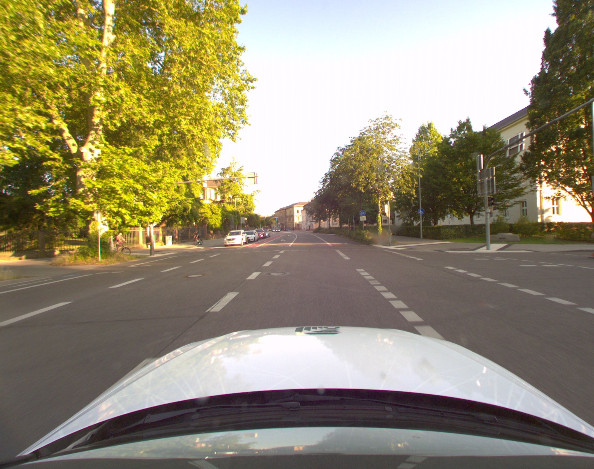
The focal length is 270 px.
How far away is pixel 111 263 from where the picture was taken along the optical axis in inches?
646

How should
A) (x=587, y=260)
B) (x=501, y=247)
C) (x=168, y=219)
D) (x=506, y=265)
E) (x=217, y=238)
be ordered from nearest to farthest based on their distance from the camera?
(x=506, y=265), (x=587, y=260), (x=501, y=247), (x=168, y=219), (x=217, y=238)

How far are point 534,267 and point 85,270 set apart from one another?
63.1 ft

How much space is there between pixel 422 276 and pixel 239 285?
5.23m

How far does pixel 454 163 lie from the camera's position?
2273 centimetres

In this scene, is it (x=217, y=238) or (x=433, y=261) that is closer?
(x=433, y=261)

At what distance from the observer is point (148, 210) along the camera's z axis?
61.5ft

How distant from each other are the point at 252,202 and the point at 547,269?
218 feet

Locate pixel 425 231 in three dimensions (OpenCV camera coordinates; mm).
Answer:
(12427, -288, 25386)

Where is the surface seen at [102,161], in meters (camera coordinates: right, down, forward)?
(-12.25, -4.61, 17.92)

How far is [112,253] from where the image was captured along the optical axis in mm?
17344

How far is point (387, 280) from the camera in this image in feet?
24.1

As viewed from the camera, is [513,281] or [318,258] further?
[318,258]

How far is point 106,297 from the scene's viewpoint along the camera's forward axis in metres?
6.94

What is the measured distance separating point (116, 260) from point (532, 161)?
31.4 metres

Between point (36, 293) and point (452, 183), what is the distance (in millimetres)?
26687

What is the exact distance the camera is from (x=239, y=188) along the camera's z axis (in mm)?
76316

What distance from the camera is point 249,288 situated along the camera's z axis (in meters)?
6.92

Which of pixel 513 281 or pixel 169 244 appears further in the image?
pixel 169 244

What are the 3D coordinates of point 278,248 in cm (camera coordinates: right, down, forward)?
(-134, 103, 2082)

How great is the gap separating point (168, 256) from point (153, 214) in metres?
3.08

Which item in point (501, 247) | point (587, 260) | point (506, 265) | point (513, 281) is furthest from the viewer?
point (501, 247)

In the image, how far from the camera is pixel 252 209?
74836mm
